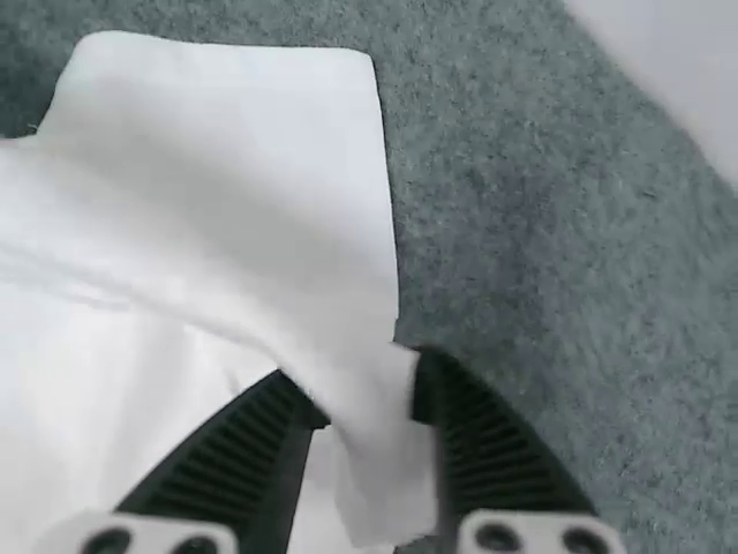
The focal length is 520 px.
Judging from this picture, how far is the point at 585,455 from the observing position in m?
0.23

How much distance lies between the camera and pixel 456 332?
213mm

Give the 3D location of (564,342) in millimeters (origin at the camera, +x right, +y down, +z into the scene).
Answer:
(82, 29, 232)

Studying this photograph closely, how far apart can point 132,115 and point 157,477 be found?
12.6 cm

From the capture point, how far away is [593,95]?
241 mm

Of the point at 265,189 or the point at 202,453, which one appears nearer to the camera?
the point at 202,453

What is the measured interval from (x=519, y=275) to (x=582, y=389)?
6.1cm

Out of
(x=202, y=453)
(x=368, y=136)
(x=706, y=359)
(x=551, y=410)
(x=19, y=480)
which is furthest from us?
(x=706, y=359)

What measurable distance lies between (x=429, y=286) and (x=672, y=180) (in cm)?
14.2

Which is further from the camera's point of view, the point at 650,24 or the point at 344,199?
the point at 650,24

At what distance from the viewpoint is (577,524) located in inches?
2.88

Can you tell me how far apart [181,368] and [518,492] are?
0.12m

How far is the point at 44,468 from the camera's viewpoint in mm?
154

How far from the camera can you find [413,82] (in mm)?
210

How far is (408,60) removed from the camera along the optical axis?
21.0cm

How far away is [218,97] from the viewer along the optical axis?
0.18 m

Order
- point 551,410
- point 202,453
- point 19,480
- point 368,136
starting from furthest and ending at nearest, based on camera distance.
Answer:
point 551,410, point 368,136, point 19,480, point 202,453

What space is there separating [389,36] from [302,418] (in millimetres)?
160

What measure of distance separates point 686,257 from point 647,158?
0.175 feet

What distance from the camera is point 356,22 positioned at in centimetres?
20.3

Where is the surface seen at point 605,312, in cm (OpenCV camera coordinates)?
(10.4, 1.6, 24.0)

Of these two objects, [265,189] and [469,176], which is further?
[469,176]

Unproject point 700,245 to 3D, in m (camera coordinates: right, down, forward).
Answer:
(0.161, -0.016, 0.262)
